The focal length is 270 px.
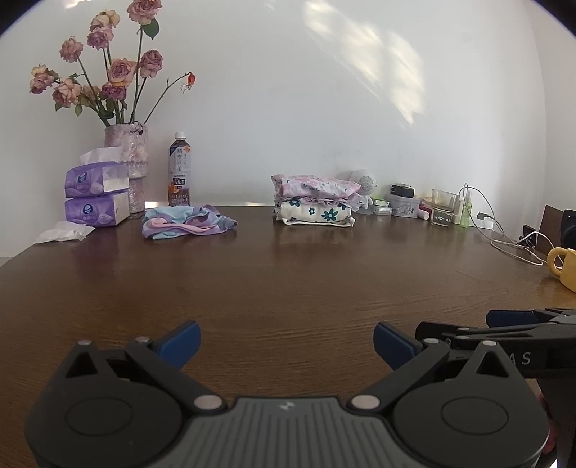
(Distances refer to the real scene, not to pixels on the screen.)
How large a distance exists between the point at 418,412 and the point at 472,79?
127.6 centimetres

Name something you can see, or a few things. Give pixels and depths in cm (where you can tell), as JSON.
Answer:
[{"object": "loose tissue", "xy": [64, 232], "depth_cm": 40.5}, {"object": "drink bottle", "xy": [179, 172], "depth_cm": 63.5}, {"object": "brown wooden table", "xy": [288, 284], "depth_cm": 30.5}, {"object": "yellow mug", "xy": [565, 266]}]

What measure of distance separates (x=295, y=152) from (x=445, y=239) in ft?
1.571

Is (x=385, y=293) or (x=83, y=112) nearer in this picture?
(x=385, y=293)

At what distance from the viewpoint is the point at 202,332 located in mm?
211

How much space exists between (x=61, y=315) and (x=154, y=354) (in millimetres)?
216

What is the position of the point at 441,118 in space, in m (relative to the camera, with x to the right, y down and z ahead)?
(0.569, -0.526, 0.769)

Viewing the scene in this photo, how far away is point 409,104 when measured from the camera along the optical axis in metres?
0.737

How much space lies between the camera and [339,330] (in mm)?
226

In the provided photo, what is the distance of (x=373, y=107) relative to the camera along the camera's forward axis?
0.725 metres

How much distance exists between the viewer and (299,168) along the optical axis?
2.496 ft

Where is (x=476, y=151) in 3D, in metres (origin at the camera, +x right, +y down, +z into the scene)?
(0.781, -0.450, 0.838)

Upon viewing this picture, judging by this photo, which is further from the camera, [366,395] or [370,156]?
[370,156]

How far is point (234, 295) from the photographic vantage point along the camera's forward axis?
27.3 cm

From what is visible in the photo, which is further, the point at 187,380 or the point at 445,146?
the point at 445,146

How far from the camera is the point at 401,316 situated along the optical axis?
0.822 ft

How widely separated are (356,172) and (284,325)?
653 mm

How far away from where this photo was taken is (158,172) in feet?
2.235
